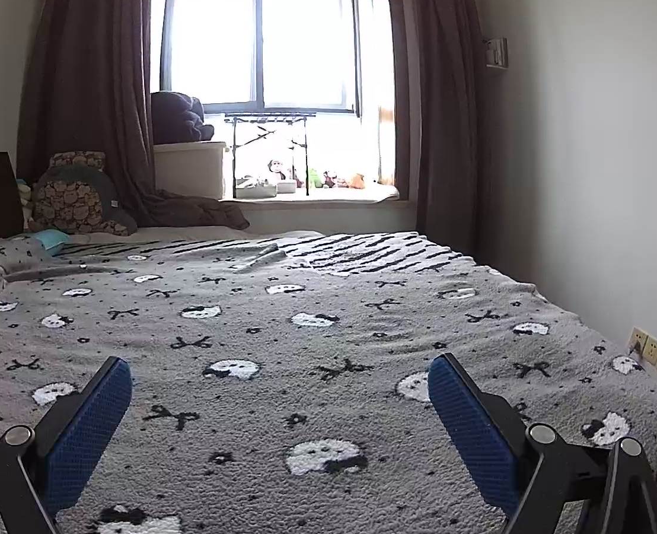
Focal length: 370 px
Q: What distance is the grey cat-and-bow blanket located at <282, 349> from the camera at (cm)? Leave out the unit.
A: 65.1
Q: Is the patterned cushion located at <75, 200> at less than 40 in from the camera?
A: nope
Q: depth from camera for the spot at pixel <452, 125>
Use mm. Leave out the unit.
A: 1752
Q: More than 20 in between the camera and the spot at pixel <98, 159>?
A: yep
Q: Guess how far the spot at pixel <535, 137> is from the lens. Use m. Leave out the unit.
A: 1.559
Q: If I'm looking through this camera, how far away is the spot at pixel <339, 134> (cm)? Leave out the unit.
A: 251.5
